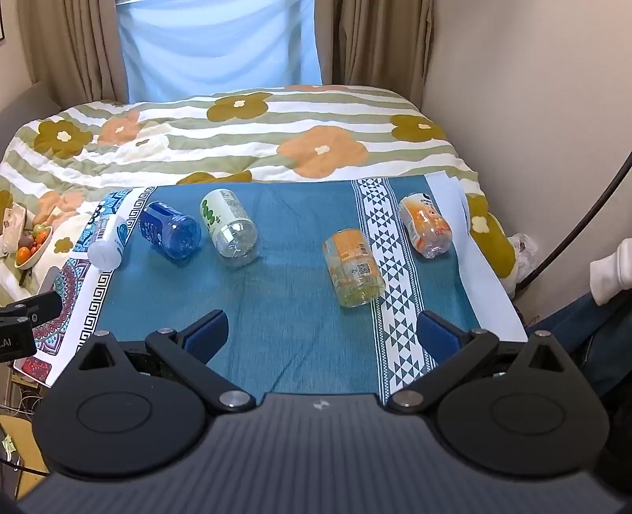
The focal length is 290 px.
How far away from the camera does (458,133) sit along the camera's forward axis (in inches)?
43.50

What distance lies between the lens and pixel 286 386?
300 millimetres

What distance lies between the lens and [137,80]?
1.303m

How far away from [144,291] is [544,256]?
0.975 meters

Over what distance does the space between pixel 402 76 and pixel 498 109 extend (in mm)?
717

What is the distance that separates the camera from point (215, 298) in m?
0.371

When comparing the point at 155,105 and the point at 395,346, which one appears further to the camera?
the point at 155,105

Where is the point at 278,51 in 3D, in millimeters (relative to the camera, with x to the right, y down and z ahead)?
(-223, -1041, 1359)

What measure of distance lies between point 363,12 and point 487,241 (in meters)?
1.217

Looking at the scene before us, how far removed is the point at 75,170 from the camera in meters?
0.868

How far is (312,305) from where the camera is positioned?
369 millimetres

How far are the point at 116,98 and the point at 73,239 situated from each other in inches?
45.35

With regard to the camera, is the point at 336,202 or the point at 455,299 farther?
the point at 336,202

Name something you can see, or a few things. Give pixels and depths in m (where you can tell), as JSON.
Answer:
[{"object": "white cup", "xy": [106, 242], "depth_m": 0.362}, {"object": "orange cup", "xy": [425, 224], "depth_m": 0.391}, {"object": "flowered quilt", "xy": [237, 131], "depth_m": 0.996}, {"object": "blue cloth", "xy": [284, 301], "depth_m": 0.373}, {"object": "yellow-orange cup", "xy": [352, 267], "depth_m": 0.337}, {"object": "green-labelled clear cup", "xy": [229, 226]}]

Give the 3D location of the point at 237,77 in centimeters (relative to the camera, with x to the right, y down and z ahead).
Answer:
(-45.8, -92.4, 142.3)

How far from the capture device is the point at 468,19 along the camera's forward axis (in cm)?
80.5

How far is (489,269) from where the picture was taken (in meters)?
0.322

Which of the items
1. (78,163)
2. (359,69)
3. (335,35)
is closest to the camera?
(78,163)
